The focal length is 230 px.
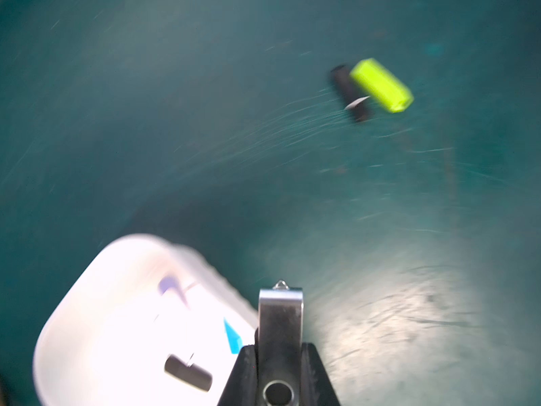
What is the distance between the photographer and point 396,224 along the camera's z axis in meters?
0.213

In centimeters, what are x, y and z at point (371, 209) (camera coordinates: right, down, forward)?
(10.0, 0.7, 21.8)

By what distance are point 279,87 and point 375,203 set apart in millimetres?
149

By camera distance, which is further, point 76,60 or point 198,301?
point 76,60

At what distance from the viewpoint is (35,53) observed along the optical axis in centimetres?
30.5

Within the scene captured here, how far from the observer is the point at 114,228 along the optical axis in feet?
0.879

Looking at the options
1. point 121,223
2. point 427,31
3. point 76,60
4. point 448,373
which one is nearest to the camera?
point 448,373

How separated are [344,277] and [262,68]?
0.222 meters

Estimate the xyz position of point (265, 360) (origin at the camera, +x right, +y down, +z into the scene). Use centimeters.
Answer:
(-0.1, 5.4, 8.1)

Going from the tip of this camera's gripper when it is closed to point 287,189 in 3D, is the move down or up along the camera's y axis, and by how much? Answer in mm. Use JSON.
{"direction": "up", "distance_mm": 66}

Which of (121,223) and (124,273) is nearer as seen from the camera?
(124,273)

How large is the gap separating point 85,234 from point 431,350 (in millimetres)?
385

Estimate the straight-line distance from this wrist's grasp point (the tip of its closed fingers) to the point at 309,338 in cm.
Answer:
15.1

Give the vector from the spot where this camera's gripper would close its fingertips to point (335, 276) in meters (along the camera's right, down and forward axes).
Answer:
(0.059, 0.015, 0.127)

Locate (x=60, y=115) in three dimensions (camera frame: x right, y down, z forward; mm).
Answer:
(-251, -98, 292)

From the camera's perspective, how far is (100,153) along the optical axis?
0.913 ft

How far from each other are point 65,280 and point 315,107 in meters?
0.337

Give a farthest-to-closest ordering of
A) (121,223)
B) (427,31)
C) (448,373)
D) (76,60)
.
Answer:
(76,60) > (121,223) > (427,31) > (448,373)

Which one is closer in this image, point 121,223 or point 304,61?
point 304,61

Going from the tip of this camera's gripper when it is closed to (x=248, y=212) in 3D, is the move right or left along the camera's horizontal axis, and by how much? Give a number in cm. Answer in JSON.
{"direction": "left", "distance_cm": 2.8}

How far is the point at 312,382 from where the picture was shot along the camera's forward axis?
2.64 inches

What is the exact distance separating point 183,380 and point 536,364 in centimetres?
33.3

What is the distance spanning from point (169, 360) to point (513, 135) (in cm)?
39.5

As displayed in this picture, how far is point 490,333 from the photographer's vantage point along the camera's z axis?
0.628 ft

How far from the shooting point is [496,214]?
0.197 meters

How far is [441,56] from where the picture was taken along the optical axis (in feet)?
0.709

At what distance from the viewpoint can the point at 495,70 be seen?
0.206 meters
